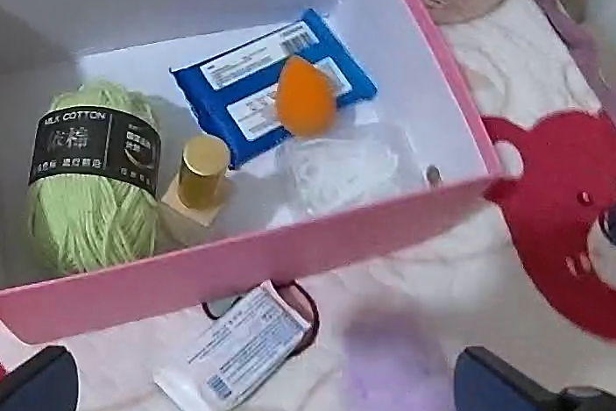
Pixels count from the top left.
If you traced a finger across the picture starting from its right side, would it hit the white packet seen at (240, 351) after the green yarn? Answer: No
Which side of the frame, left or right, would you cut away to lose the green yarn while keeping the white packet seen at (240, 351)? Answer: Left
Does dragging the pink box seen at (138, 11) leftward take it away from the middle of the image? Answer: Yes
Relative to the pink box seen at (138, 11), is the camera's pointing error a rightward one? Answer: Yes
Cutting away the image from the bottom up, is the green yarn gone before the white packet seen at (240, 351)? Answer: No
